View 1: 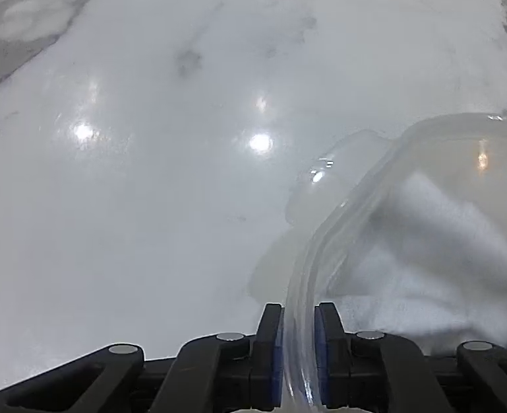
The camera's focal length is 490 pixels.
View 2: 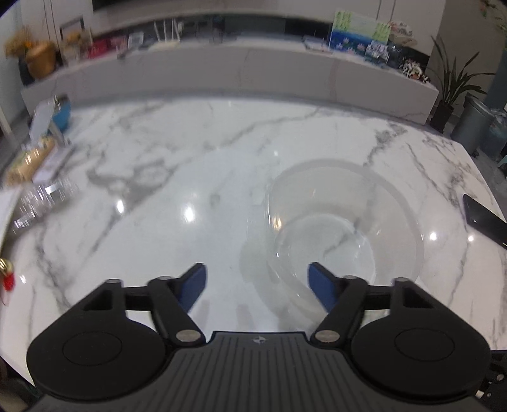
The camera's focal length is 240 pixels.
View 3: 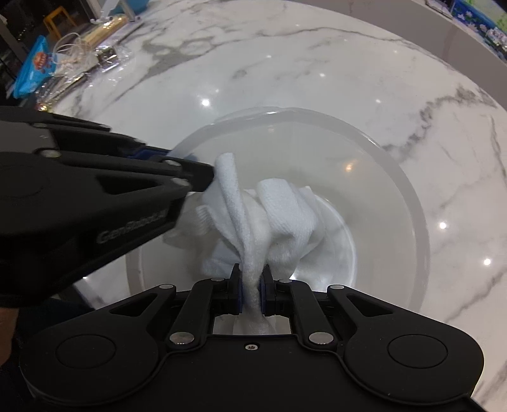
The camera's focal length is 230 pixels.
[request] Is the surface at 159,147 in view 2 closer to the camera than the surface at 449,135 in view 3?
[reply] No.
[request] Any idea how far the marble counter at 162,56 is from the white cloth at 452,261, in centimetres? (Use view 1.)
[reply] Approximately 18.3 cm.
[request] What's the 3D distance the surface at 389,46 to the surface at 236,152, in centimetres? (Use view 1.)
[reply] Approximately 12.4 cm.
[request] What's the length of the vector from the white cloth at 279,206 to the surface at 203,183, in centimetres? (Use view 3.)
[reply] Approximately 4.6 cm.
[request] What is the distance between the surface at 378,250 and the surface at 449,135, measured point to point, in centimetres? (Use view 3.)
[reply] Approximately 18.9 cm.
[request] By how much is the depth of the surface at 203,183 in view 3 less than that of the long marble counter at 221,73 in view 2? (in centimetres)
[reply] 109.5 cm.
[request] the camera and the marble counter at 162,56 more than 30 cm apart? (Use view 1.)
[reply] No.
